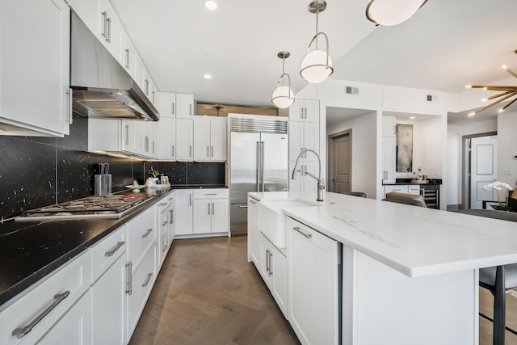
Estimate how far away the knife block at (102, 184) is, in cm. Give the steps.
Opposite edges: (102, 174), (102, 195)
Actual size ≈ 22.7 cm
Apparent size = 195 - 174 = 21 px
Focal length ≈ 220 px
Distance from the camera = focal length * actual size / apparent size = 220 * 22.7 / 21 = 237.8 cm
